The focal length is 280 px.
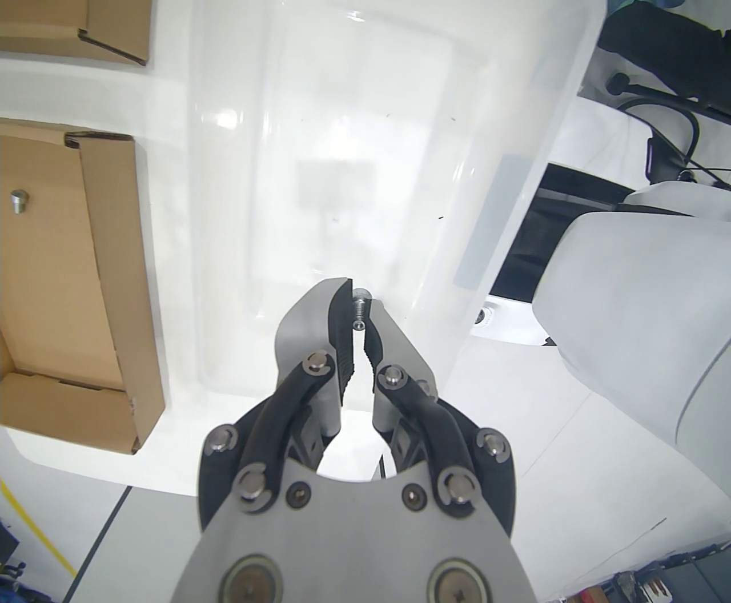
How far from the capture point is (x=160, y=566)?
1.863ft

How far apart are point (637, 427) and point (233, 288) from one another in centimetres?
230.0

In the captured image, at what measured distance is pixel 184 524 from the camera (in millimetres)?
658

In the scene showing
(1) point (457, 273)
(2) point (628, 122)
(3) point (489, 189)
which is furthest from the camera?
(2) point (628, 122)

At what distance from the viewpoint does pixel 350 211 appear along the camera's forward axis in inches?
9.91

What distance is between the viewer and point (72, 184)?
0.741ft

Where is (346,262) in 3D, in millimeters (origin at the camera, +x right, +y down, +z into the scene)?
(-9, -42, 273)

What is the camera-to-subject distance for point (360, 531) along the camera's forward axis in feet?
0.176

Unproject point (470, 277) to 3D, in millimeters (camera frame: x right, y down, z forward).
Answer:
(120, -29, 285)

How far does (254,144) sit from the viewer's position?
22.4 cm

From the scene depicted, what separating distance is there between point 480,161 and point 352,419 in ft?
1.095

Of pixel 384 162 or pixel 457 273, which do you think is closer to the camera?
pixel 384 162

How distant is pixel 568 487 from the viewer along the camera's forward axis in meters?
1.715

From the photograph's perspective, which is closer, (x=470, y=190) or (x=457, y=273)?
(x=470, y=190)

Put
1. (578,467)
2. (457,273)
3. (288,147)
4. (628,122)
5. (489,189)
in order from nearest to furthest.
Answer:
(288,147) < (489,189) < (457,273) < (628,122) < (578,467)

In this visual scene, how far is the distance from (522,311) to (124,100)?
2.831ft

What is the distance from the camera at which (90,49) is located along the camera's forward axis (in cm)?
15.3

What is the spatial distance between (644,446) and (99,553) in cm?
270.5

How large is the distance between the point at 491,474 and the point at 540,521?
2.770 metres

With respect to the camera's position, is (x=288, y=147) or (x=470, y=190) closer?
(x=288, y=147)

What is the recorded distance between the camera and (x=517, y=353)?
117.3 cm

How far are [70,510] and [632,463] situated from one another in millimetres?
3835

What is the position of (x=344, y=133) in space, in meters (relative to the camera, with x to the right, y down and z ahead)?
(-0.010, -0.142, 0.224)
